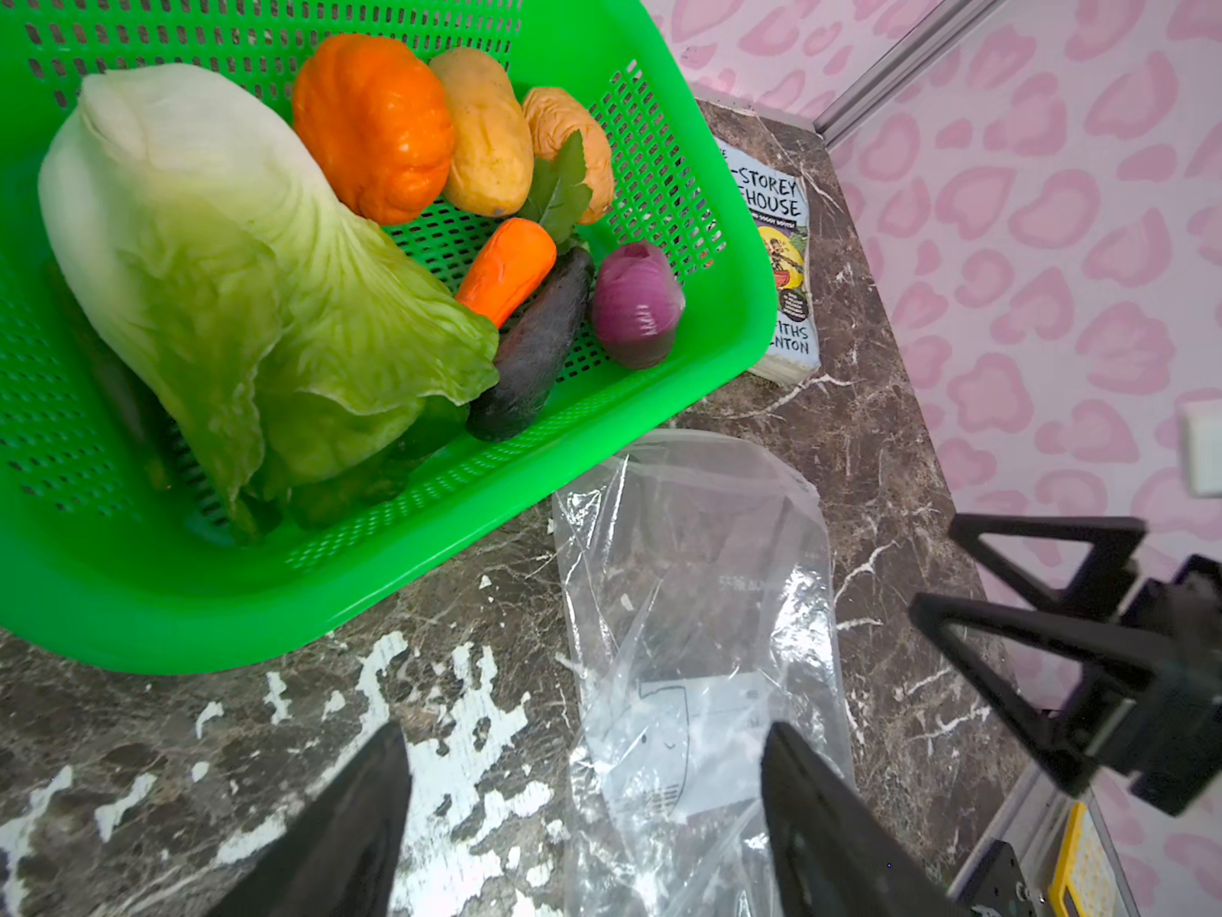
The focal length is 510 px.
[request] Give the true size of the cabbage located at (292, 335) along its longest axis.
[reply] 16.2 cm
[request] Checking: how far is the cabbage located at (292, 335) from my camera right now?
[reply] 16.2 cm
[request] For a 6 cm opening, is the cabbage located at (292, 335) narrow enough?
[reply] no
[request] What distance separates the pumpkin located at (557, 116) from the camera?
[reply] 31.8 cm
[request] how far away is the green basket located at (109, 568) from the food located at (374, 125)
[reply] 20.0 cm
